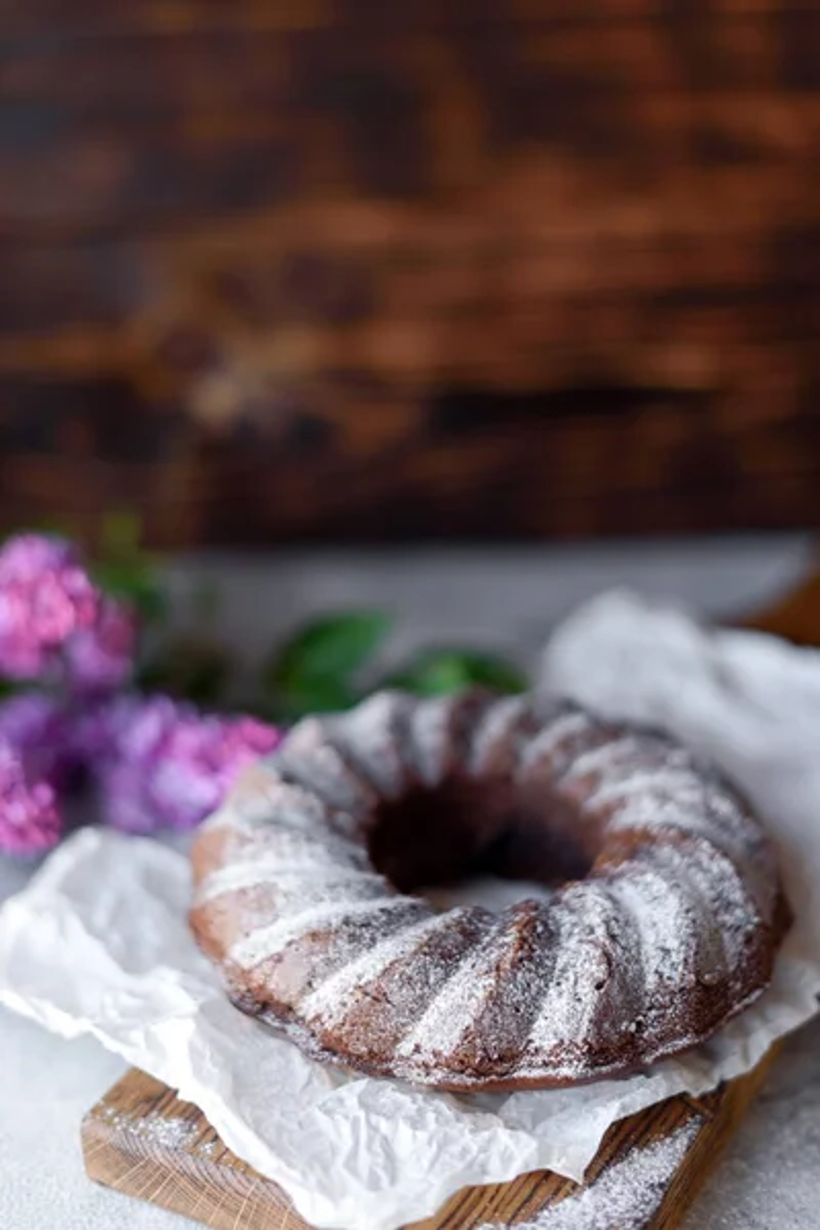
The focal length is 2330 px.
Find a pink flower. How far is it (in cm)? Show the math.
Location: (171, 761)
Opposite edges: (99, 777), (279, 736)
Size in pixels = √((279 − 99)² + (777 − 736)²) = 185 px
Actual size ≈ 8.3 cm
Depth = focal length × actual size ÷ size in pixels = 2330 × 8.3 ÷ 185 = 104.5 cm
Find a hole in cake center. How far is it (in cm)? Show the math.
Location: (480, 837)
Opposite edges: (370, 835), (595, 837)
Size in pixels = √((595 − 370)² + (837 − 835)²) = 225 px
Actual size ≈ 9.6 cm
Depth = focal length × actual size ÷ size in pixels = 2330 × 9.6 ÷ 225 = 99.4 cm
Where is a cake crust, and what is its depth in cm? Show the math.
Location: (482, 968)
Opposite edges: (195, 878), (786, 911)
Size in pixels = √((786 − 195)² + (911 − 878)²) = 592 px
Actual size ≈ 22.7 cm
Depth = focal length × actual size ÷ size in pixels = 2330 × 22.7 ÷ 592 = 89.3 cm
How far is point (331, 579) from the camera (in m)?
1.447
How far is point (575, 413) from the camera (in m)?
1.455
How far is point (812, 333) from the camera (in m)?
1.429
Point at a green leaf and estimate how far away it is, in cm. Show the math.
Location: (458, 673)
Opposite edges: (386, 681), (521, 673)
Size in pixels = √((521 − 386)² + (681 − 673)²) = 135 px
Actual size ≈ 6.5 cm
Depth = focal length × actual size ÷ size in pixels = 2330 × 6.5 ÷ 135 = 112.2 cm
